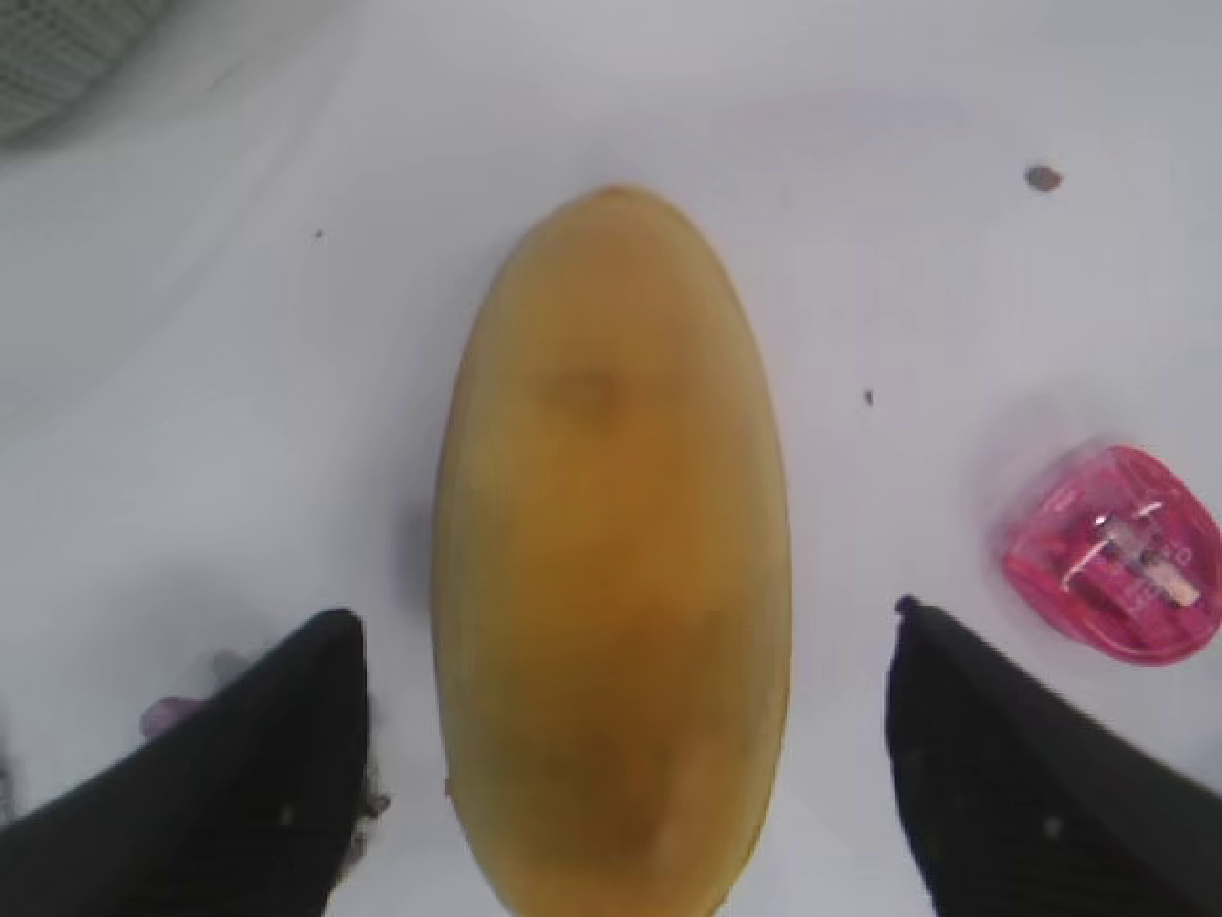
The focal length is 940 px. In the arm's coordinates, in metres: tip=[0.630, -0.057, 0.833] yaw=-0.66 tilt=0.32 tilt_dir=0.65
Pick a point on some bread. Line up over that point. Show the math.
Bread: pixel (611, 554)
Going straight down, the gripper lands at: (623, 654)
Offset right in the picture ≈ -0.002 m
Offset up in the picture ≈ 0.014 m
Picture right, in the arm's axes = (cos(yaw), sin(yaw)) = (cos(-0.66), sin(-0.66)) = (0.790, -0.613)
Picture up, in the arm's axes = (-sin(yaw), cos(yaw)) = (0.613, 0.790)
Move = offset right × picture right + offset up × picture up = -0.002 × (0.790, -0.613) + 0.014 × (0.613, 0.790) = (0.007, 0.012) m
Goal = tip + move = (0.630, -0.057) + (0.007, 0.012) = (0.637, -0.045) m
Distance to move = √(0.007² + 0.012²) = 0.014 m
Lined up already (within 0.02 m)? 0.014 < 0.02, so yes
